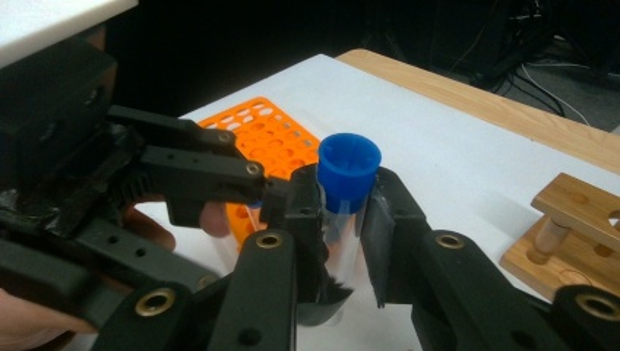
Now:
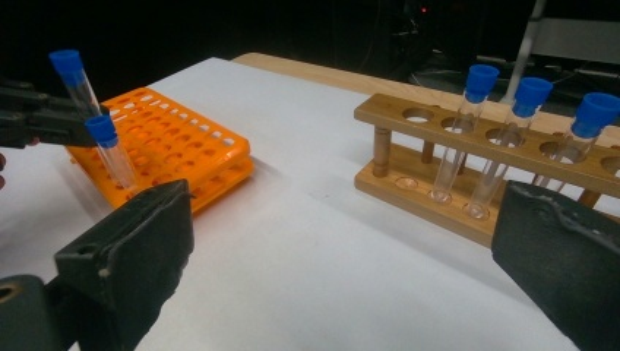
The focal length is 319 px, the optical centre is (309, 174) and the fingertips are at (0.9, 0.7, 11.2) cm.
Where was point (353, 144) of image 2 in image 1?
[491, 199]
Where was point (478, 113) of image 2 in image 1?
out of view
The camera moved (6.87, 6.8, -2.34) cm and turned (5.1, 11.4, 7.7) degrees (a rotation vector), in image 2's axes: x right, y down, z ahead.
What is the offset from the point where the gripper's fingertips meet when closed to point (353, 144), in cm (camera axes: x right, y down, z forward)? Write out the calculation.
Same point in image 1: (491, 199)
Lens distortion: small
Corrected for the turn = (491, 199) rotated by (-5.1, -11.4, -7.7) degrees = (419, 206)
Parallax in x = 419 - 353 = 66 px
Pixels from centre = 419 - 309 = 110 px
Depth = (focal length × move right - pixels from centre × move ahead) / parallax = (319 × 6.87 - 110 × (-2.34)) / 66 = (2191.53 - (-257.4)) / 66 = 2448.93 / 66 = 37.1 cm
Right of the camera = (x - centre x) × depth / focal length = (353 - 309) × 37.1 / 319 = 5.1 cm
Down from the camera = (y - centre y) × depth / focal length = (144 - 174) × 37.1 / 319 = -3.5 cm
From the fingertips = (right, down, depth) - fingertips = (5.1, -3.5, 37.1) - (0.9, 0.7, 11.2) = (4.2, -4.2, 25.9) cm
Between the fingers? no
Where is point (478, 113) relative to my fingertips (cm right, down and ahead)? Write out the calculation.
Same point in image 1: out of view, so can't triangulate
Depth ≈ 20.7 cm
Right of the camera = (x - centre x) × depth / focal length = (478 - 309) × 20.7 / 319 = 11.0 cm
Down from the camera = (y - centre y) × depth / focal length = (113 - 174) × 20.7 / 319 = -4.0 cm
From the fingertips = (right, down, depth) - fingertips = (11.0, -4.0, 20.7) - (0.9, 0.7, 11.2) = (10.1, -4.7, 9.5) cm
Between the fingers? no
